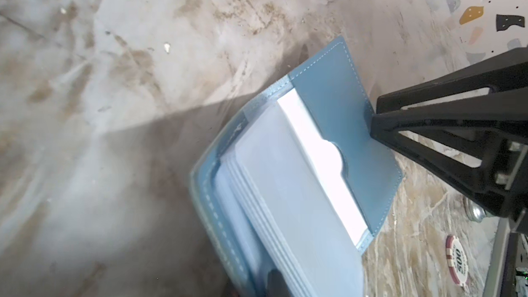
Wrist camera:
**Question:** What's the fingertip-to-target distance if the target is the poker chip in mm? Roughly is fine. Leave out the unit.
**Answer:** 246

